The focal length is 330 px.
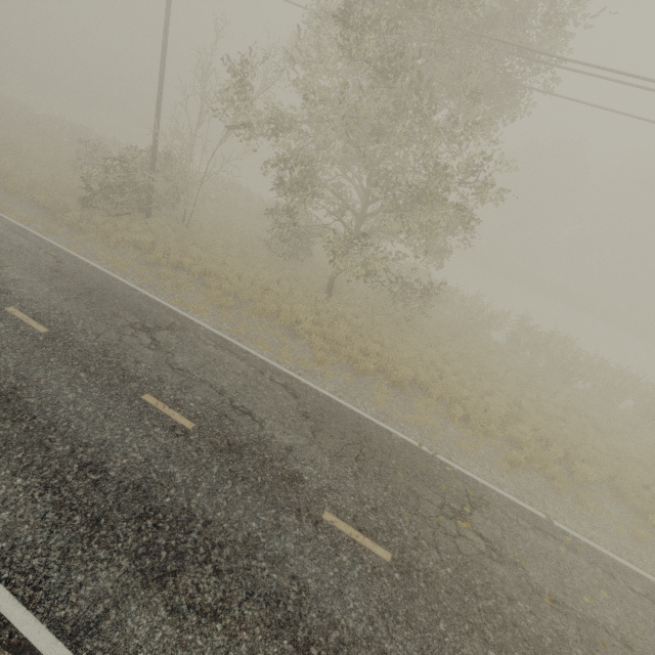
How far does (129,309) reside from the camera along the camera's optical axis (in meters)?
10.7

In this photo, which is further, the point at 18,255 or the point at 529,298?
the point at 529,298

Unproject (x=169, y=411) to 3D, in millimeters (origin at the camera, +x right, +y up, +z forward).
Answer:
(-3714, -1983, 7691)

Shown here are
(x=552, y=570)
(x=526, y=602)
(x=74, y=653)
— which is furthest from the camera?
(x=552, y=570)

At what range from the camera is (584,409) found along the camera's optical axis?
14336 mm

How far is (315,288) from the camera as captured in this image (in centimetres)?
1752

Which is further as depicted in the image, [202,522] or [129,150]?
[129,150]

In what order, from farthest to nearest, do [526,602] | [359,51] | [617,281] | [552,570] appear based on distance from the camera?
[617,281] → [359,51] → [552,570] → [526,602]

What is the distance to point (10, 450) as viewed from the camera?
5.98 m

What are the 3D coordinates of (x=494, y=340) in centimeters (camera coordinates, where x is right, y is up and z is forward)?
(1039, -79, 2034)

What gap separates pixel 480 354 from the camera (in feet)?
53.1

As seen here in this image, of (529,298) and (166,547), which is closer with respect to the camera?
(166,547)

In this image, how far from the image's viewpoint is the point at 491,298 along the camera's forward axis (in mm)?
30250

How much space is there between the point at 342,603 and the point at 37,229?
681 inches

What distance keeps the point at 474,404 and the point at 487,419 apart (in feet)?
2.87

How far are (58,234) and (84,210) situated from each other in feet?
11.1

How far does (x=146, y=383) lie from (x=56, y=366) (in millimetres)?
2020

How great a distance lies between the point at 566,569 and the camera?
24.3 feet
